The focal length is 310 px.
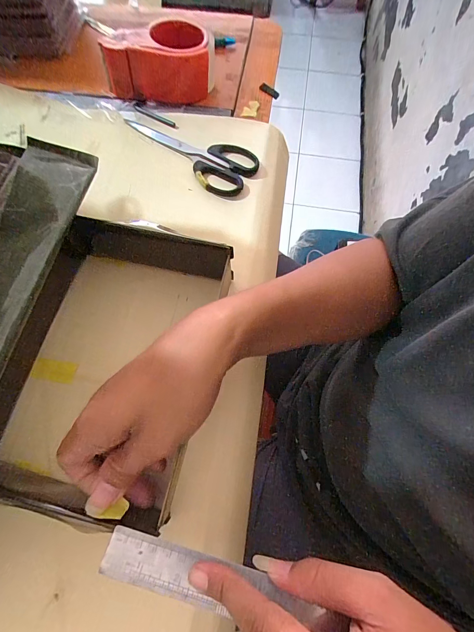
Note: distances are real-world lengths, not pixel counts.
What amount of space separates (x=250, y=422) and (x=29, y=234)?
261mm

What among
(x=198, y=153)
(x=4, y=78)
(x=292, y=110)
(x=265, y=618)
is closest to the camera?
(x=265, y=618)

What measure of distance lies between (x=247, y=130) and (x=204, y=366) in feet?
1.175

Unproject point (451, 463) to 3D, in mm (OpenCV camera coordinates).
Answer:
(156, 108, 229)

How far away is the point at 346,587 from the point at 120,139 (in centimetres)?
50.4

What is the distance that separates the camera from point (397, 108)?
3.778ft

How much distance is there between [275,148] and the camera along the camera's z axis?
422 mm

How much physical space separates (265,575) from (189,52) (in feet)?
1.793

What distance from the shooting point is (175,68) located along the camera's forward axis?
0.406 meters

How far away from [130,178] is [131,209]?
0.048 metres

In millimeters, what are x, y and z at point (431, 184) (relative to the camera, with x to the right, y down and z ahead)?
(502, -338, 809)

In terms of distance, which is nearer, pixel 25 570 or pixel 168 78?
pixel 25 570

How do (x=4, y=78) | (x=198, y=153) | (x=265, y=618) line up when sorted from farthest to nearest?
(x=4, y=78) > (x=198, y=153) > (x=265, y=618)

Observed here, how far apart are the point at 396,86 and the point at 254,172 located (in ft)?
3.806

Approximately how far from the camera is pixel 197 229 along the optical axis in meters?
0.366

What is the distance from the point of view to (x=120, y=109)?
17.42 inches

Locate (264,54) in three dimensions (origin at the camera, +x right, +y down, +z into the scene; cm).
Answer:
(4.7, -44.2, 53.0)

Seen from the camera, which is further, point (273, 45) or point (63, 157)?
point (273, 45)

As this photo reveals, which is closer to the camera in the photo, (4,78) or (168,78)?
(168,78)

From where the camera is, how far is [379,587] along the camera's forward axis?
0.579 ft

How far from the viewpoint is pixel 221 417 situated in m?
0.314

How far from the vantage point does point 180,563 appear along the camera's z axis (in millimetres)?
200

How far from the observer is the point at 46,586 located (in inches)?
9.88
